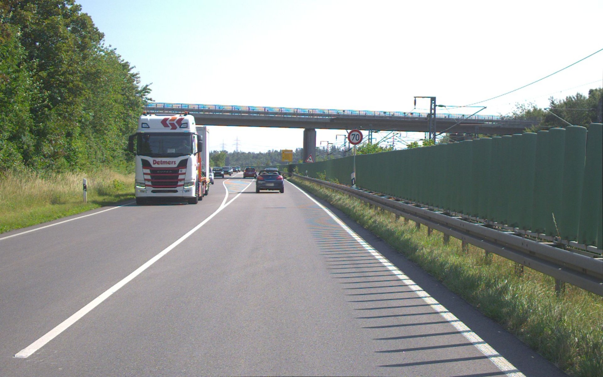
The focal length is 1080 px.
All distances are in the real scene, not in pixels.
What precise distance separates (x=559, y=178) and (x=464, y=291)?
205 cm

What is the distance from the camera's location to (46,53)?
47.7m

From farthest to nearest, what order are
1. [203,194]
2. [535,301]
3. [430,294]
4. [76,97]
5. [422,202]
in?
[76,97] → [203,194] → [422,202] → [430,294] → [535,301]

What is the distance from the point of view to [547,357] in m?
8.74

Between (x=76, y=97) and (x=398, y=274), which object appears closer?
(x=398, y=274)

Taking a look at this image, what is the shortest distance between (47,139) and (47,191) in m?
8.70

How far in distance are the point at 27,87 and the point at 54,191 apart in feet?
13.2

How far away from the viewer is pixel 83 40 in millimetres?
49040

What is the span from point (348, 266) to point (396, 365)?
8.18 metres

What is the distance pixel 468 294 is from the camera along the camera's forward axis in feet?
42.5

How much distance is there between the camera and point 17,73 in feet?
133

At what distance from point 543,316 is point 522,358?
1723 mm

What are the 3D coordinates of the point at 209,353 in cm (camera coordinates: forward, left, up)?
(875, 73, -137)

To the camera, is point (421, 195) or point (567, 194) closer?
point (567, 194)

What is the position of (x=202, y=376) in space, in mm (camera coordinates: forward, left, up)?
(7801, 701, -1382)

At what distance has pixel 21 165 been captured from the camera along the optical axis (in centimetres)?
4234

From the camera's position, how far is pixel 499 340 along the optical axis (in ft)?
31.2

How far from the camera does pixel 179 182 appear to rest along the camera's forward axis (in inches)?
1733

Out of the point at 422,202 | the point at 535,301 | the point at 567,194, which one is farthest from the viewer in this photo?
the point at 422,202

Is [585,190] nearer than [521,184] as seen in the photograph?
Yes

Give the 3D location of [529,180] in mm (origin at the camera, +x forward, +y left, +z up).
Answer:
(13421, -2867, 54)

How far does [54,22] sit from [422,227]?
99.3 feet

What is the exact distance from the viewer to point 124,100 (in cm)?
7299
